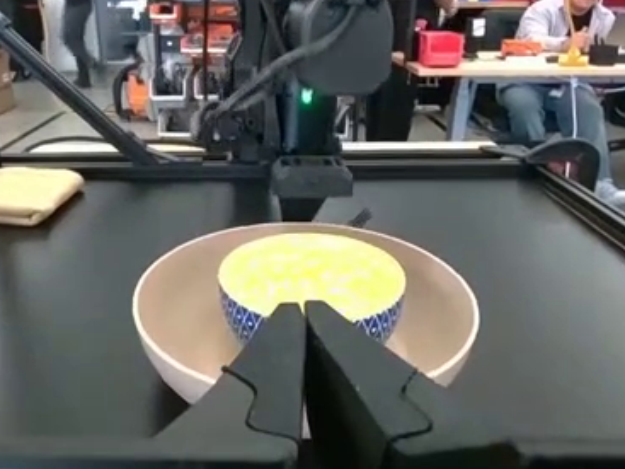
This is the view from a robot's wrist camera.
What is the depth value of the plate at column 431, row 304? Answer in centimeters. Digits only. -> 37.9
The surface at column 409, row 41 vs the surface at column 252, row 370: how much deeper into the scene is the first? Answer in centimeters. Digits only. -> 230.4
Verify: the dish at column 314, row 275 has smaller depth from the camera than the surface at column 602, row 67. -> yes
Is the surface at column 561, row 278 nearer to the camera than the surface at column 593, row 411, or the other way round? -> surface at column 593, row 411
